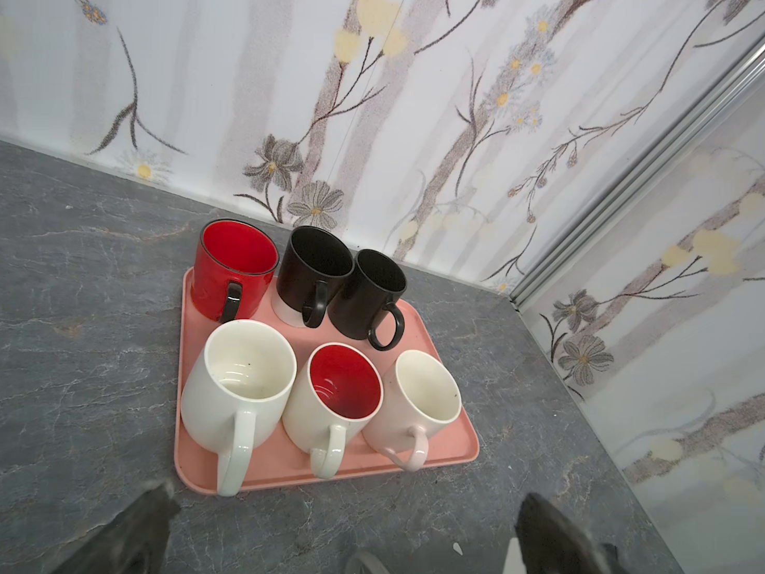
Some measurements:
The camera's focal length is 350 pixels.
Looking at the image, the all-black mug at column 323, row 258 is positioned relative to the pink tray at column 281, row 464 in this vertical direction: up.
Given the location of the all-black mug at column 323, row 258, the move that brings the red mug at column 222, row 287 there in camera terms is 10.2 cm right, 4.2 cm up and 9.9 cm forward.
